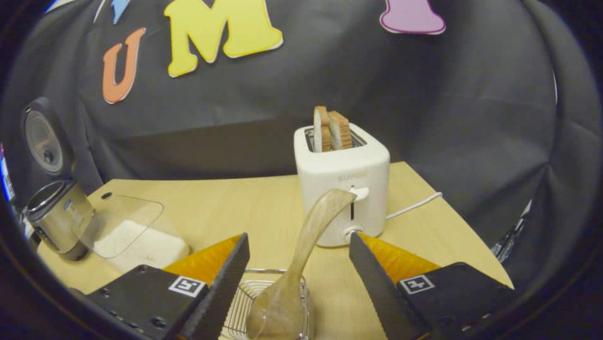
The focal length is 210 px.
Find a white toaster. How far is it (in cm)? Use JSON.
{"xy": [350, 169], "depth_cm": 23.0}
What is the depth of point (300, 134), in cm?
39.2
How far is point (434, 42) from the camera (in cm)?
30.1
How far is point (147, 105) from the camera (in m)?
0.523
